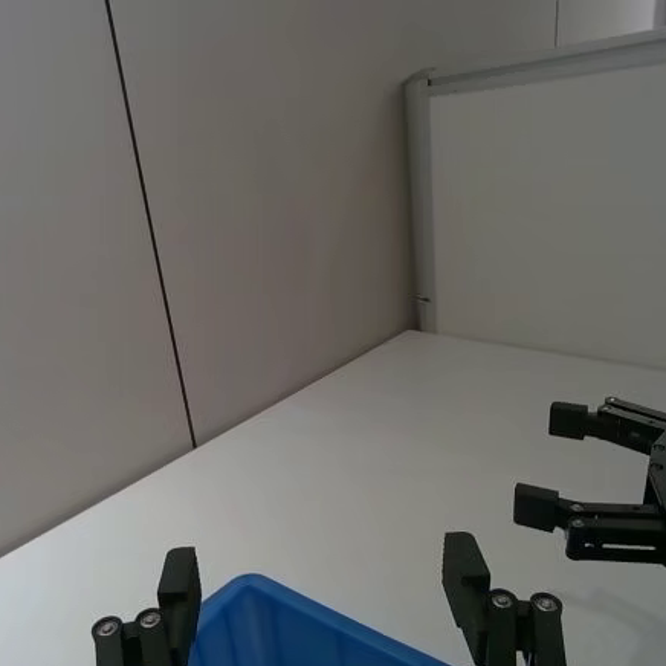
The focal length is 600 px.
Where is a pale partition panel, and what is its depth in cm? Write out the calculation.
Location: (607, 200)
Endpoints: (591, 46), (591, 356)
Apparent span = 356 - 46 = 310 px
Real span ≈ 34.9 cm
Depth = focal length × real span / apparent span = 600 × 34.9 / 310 = 67.5 cm
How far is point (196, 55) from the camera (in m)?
0.560
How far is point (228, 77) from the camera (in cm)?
59.1
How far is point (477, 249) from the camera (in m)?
0.786
